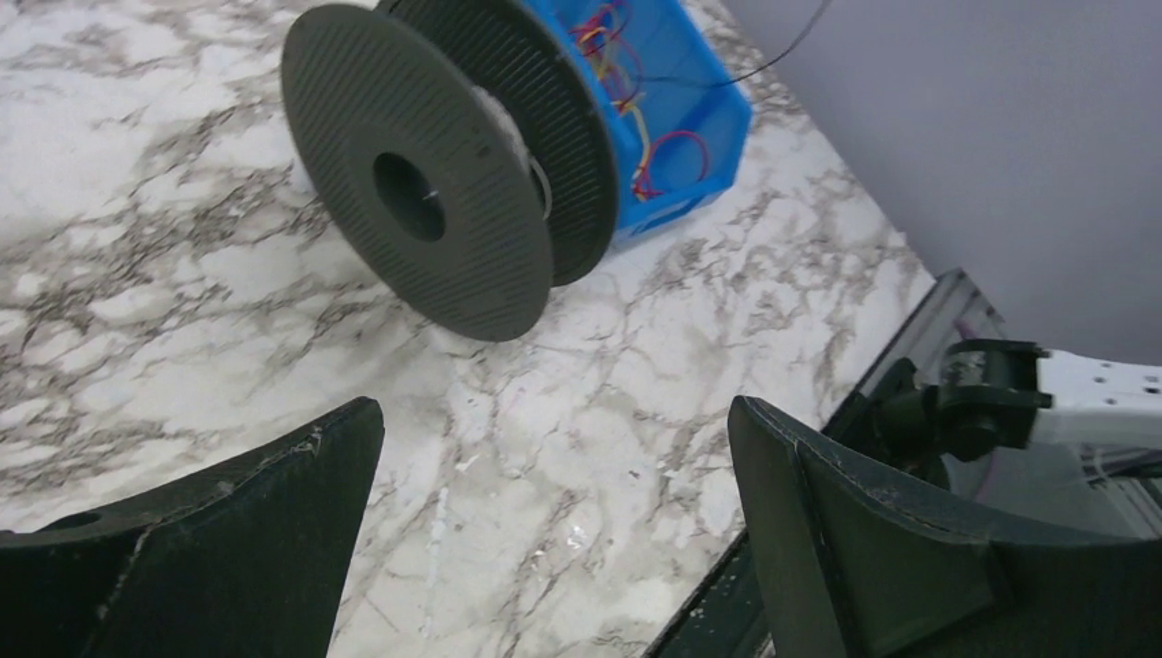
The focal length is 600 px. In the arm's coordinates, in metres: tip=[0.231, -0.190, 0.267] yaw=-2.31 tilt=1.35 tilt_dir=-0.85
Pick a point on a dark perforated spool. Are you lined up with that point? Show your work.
Dark perforated spool: at (489, 34)
Where the gripper would land if lowered vertically: (390, 536)
Offset right in the image ≈ -0.010 m (measured in the arm's xy plane; from this camera angle, the point appears right of the landing spot)
Offset up in the image ≈ 0.222 m
Image right, in the arm's axes = (cos(yaw), sin(yaw)) = (cos(-2.31), sin(-2.31)) = (-0.674, -0.739)
Image up, in the arm's axes = (-sin(yaw), cos(yaw)) = (0.739, -0.674)
Move = offset right * image right + offset up * image up = -0.010 * (-0.674, -0.739) + 0.222 * (0.739, -0.674) = (0.171, -0.142) m
New position = tip + move = (0.231, -0.190) + (0.171, -0.142) = (0.402, -0.332) m
Length of the move = sqrt(0.171^2 + (-0.142)^2) = 0.222 m
Lined up (within 0.02 m)? 0.222 >= 0.02, so no
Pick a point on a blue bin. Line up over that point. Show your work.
Blue bin: at (691, 108)
Where the gripper would land if lowered vertically: (390, 536)
Offset right in the image ≈ 0.197 m
Offset up in the image ≈ 0.364 m
Image right, in the arm's axes = (cos(yaw), sin(yaw)) = (cos(-2.31), sin(-2.31)) = (-0.674, -0.739)
Image up, in the arm's axes = (-sin(yaw), cos(yaw)) = (0.739, -0.674)
Move = offset right * image right + offset up * image up = 0.197 * (-0.674, -0.739) + 0.364 * (0.739, -0.674) = (0.136, -0.391) m
New position = tip + move = (0.231, -0.190) + (0.136, -0.391) = (0.367, -0.581) m
Length of the move = sqrt(0.136^2 + (-0.391)^2) = 0.414 m
Lined up to begin with (within 0.02 m)? 0.414 >= 0.02, so no
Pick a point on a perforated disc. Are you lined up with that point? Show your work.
Perforated disc: at (450, 202)
Where the gripper would land if lowered vertically: (390, 536)
Offset right in the image ≈ -0.012 m (measured in the arm's xy plane; from this camera angle, the point appears right of the landing spot)
Offset up in the image ≈ 0.149 m
Image right, in the arm's axes = (cos(yaw), sin(yaw)) = (cos(-2.31), sin(-2.31)) = (-0.674, -0.739)
Image up, in the arm's axes = (-sin(yaw), cos(yaw)) = (0.739, -0.674)
Move = offset right * image right + offset up * image up = -0.012 * (-0.674, -0.739) + 0.149 * (0.739, -0.674) = (0.118, -0.092) m
New position = tip + move = (0.231, -0.190) + (0.118, -0.092) = (0.349, -0.282) m
Length of the move = sqrt(0.118^2 + (-0.092)^2) = 0.150 m
Lined up (within 0.02 m)? 0.150 >= 0.02, so no
